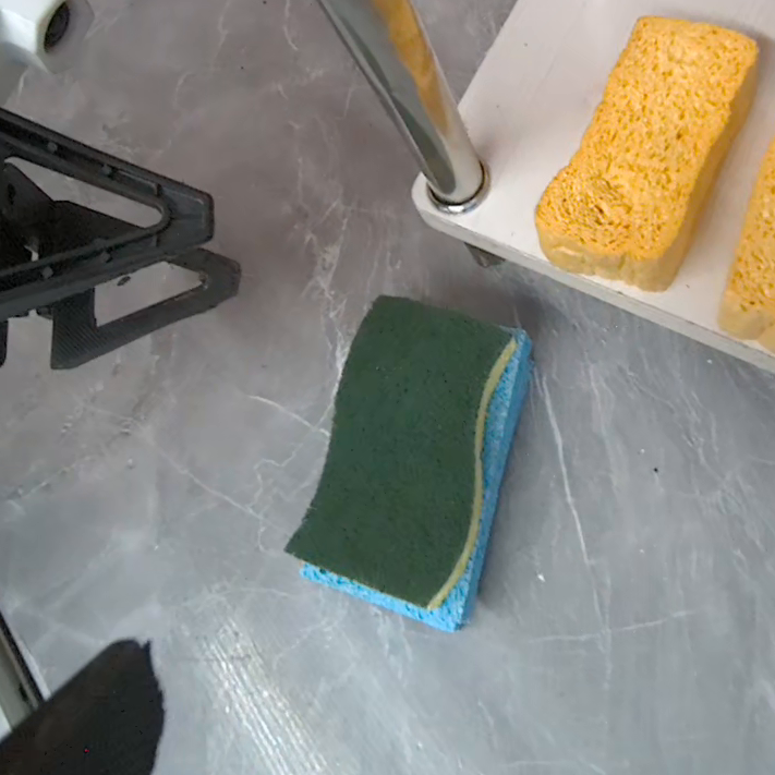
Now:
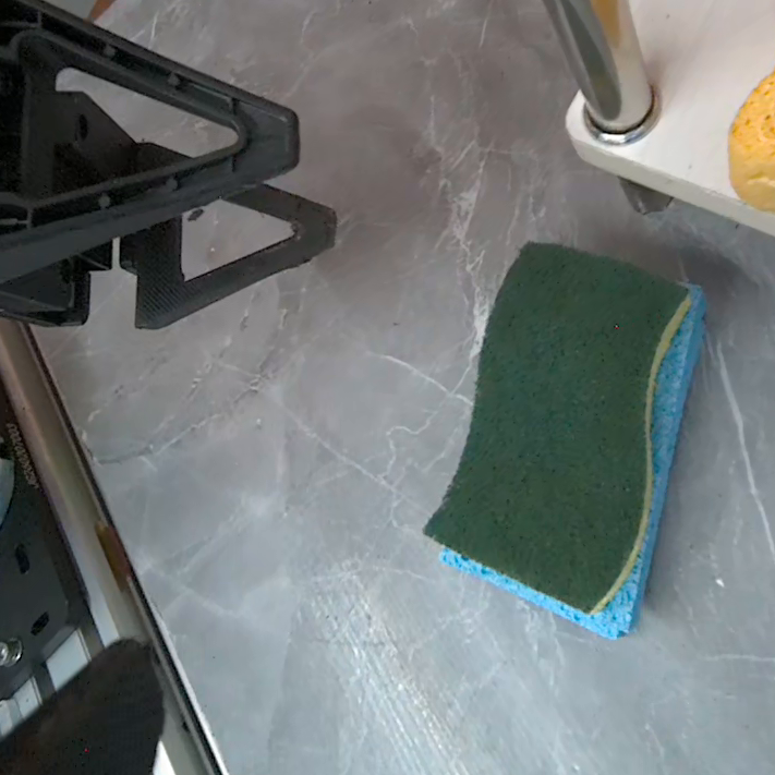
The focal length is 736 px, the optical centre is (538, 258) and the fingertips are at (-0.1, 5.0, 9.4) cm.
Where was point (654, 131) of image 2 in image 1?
[484, 202]
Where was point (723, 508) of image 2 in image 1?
[544, 515]
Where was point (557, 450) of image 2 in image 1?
[400, 473]
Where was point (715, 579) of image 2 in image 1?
[537, 574]
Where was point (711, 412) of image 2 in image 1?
[536, 435]
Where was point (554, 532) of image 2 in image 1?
[396, 541]
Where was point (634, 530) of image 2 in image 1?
[464, 536]
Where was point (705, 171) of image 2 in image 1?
[523, 238]
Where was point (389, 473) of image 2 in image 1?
[256, 502]
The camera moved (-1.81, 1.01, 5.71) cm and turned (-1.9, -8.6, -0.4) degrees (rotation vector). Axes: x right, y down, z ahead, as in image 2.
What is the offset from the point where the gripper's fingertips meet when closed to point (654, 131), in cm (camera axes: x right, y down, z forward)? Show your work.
In image 1: (484, 202)
Lens distortion: small
Corrected for the turn = (484, 202) rotated by (1.9, 8.6, 0.4) degrees = (595, 177)
Disparity in x = 595 - 654 = -59 px
Pixels from centre = 595 - 538 = 57 px
Depth = (focal length · move right - pixels from centre · move ahead) / disparity = (736 · (-1.81) - 57 · 5.71) / (-59) = (-1332.16 - 325.47) / (-59) = -1657.63 / (-59) = 28.1 cm
Right of the camera ≈ 4.4 cm
Down from the camera ≈ -4.5 cm
Offset = (right, down, depth) - fingertips = (4.4, -4.5, 28.1) - (-0.1, 5.0, 9.4) = (4.5, -9.5, 18.7) cm
Between the fingers? no
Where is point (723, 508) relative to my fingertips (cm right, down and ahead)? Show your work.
In image 1: (544, 515)
Lens distortion: small
Corrected for the turn = (544, 515) rotated by (1.9, 8.6, 0.4) degrees = (653, 491)
Disparity in x = 653 - 723 = -70 px
Pixels from centre = 653 - 538 = 115 px
Depth = (focal length · move right - pixels from centre · move ahead) / disparity = (736 · (-1.81) - 115 · 5.71) / (-70) = (-1332.16 - 656.65) / (-70) = -1988.81 / (-70) = 28.4 cm
Right of the camera ≈ 7.2 cm
Down from the camera ≈ 9.1 cm
Offset = (right, down, depth) - fingertips = (7.2, 9.1, 28.4) - (-0.1, 5.0, 9.4) = (7.3, 4.1, 19.0) cm
Between the fingers? no
